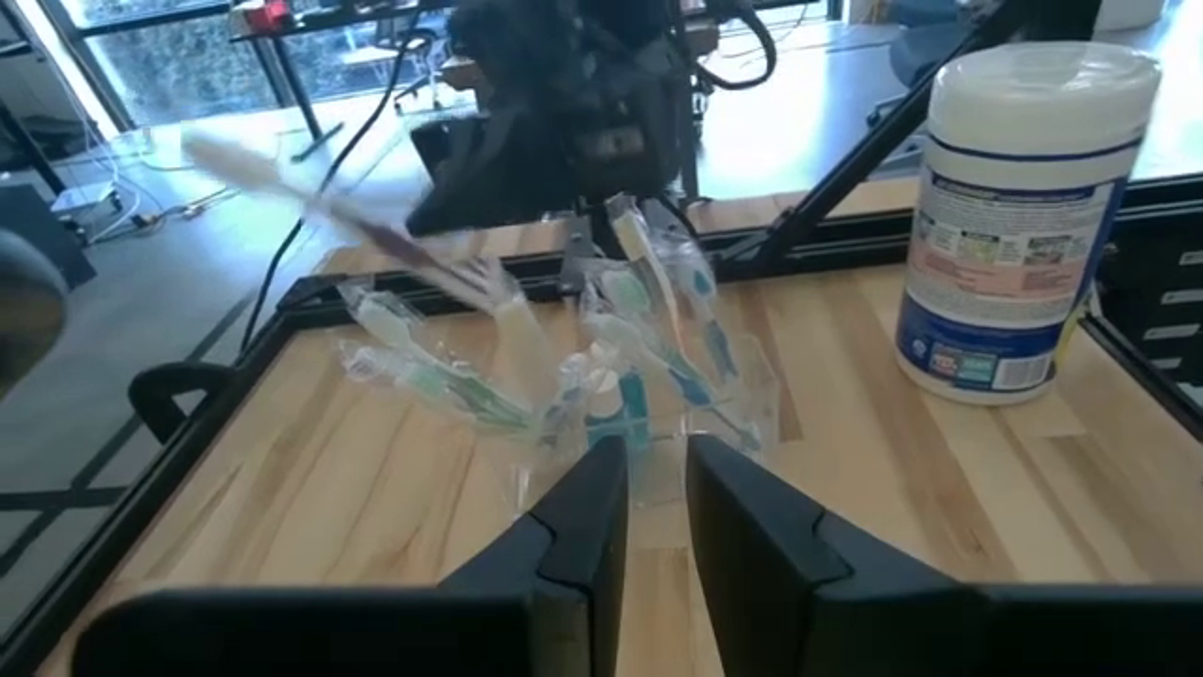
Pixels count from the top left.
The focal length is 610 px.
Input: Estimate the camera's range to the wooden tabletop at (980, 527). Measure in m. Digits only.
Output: 0.350
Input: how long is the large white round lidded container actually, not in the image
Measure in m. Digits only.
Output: 0.225
